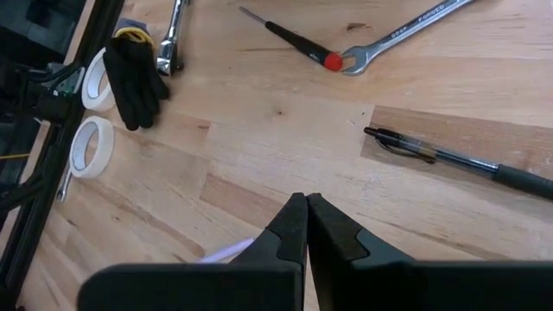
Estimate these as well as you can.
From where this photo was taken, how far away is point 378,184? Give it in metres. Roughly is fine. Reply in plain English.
Point 378,184 appears at a camera distance of 0.21 m.
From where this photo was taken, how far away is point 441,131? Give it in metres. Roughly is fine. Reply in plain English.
Point 441,131 appears at a camera distance of 0.20 m.
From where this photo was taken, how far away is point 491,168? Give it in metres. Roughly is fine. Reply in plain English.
Point 491,168 appears at a camera distance of 0.17 m.
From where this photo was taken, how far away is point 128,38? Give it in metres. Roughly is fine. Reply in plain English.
Point 128,38 appears at a camera distance of 0.39 m.
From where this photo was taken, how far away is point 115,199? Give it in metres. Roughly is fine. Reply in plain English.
Point 115,199 appears at a camera distance of 0.40 m.
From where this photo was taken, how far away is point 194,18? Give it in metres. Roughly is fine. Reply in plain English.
Point 194,18 appears at a camera distance of 0.39 m.
